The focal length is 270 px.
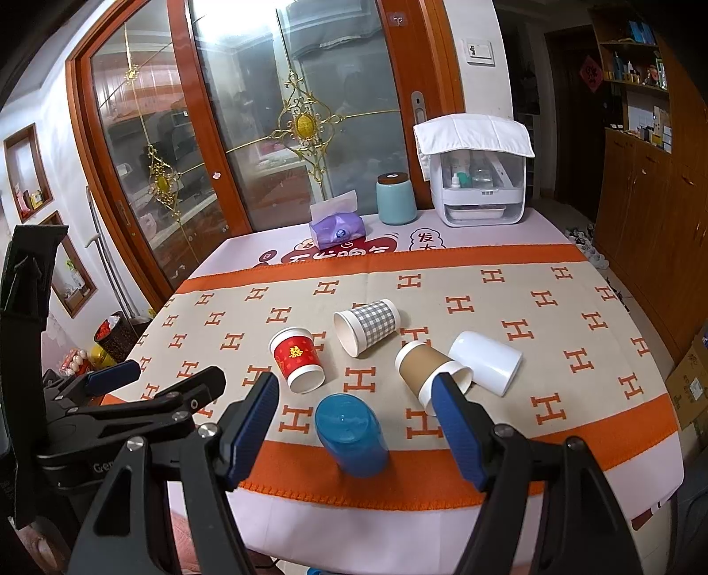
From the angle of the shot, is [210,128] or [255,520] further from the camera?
[210,128]

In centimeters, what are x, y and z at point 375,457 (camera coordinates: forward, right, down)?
(24.1, 2.1, 15.4)

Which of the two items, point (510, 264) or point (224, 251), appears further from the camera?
point (224, 251)

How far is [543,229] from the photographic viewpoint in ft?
1.968

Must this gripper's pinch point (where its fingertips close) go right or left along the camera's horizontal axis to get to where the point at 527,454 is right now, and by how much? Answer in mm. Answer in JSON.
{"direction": "right", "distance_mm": 54}

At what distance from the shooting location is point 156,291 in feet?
3.997

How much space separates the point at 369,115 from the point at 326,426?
80.5cm

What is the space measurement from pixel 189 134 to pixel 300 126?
500 millimetres

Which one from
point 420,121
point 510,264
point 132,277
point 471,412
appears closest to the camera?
point 471,412

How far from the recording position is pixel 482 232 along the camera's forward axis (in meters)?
0.634

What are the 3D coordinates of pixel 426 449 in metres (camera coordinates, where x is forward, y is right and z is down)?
(0.279, 0.084, 0.171)

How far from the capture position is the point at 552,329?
14.20 inches

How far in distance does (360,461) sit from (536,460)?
0.204m

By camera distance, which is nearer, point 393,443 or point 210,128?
point 393,443

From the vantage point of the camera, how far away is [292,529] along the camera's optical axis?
22.4 cm

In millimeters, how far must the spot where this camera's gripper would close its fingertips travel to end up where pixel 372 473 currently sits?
205

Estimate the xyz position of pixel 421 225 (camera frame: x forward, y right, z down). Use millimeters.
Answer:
(713, 185, -219)

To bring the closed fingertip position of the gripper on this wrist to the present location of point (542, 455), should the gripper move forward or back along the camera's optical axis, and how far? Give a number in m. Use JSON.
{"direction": "back", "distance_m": 0.063}

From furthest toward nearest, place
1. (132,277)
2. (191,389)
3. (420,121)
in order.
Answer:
(132,277) → (420,121) → (191,389)

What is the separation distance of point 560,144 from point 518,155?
2.883 m

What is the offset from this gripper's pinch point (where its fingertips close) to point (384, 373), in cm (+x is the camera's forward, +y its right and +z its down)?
(24.9, 4.2, 6.2)

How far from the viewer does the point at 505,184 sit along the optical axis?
0.566 m

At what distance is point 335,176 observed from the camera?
81.1cm

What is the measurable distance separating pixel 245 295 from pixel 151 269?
100.0 centimetres

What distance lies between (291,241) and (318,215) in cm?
16.7

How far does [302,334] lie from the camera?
389 millimetres

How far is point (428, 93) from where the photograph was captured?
1.906 feet
